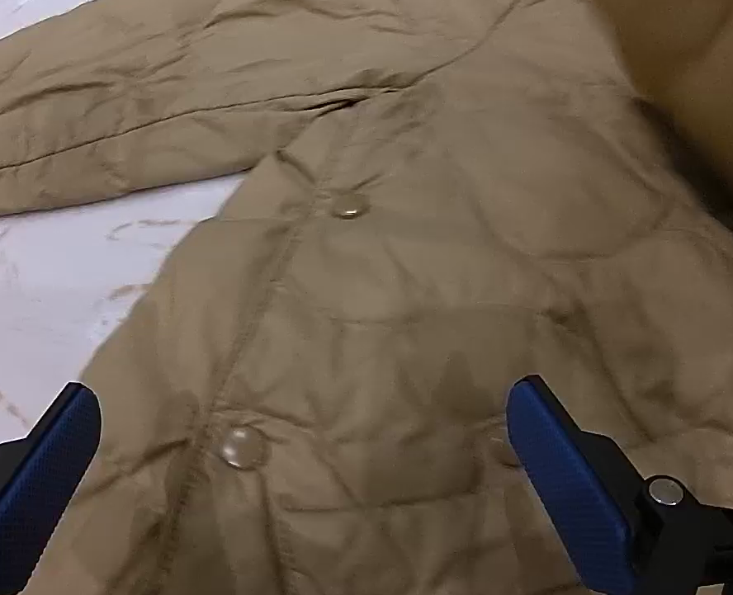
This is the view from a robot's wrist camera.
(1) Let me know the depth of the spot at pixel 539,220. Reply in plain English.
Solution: 16.9 centimeters or so.
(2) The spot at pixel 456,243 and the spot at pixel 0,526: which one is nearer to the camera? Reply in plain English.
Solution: Closer: the spot at pixel 0,526
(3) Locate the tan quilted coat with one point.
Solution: 427,268
